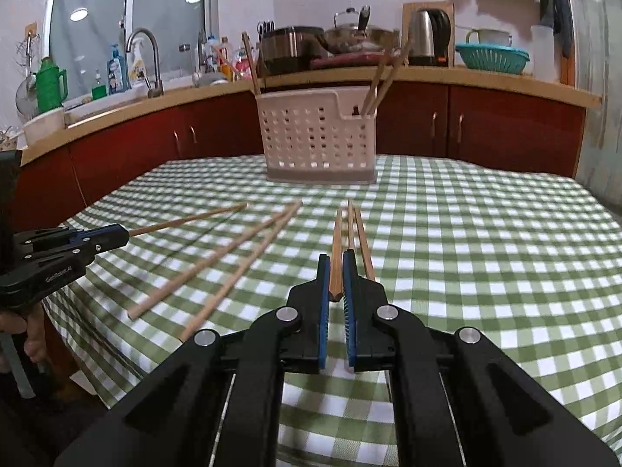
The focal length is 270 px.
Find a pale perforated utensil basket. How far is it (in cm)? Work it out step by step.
Position in the image: (314, 142)
Edge pixels: (314, 89), (320, 183)
Apparent size = sqrt((320 - 314)**2 + (183 - 89)**2) = 94 px
Physical size ~ 14.3 cm
Distance from the camera = focal length * physical size / apparent size = 270 * 14.3 / 94 = 41.1 cm
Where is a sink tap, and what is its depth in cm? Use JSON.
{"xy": [158, 91], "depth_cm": 97.3}
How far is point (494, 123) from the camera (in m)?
0.549
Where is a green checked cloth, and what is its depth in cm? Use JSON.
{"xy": [523, 259], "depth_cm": 21.4}
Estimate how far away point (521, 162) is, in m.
0.540
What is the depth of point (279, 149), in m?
0.411
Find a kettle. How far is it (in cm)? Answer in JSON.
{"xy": [430, 24], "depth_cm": 70.6}
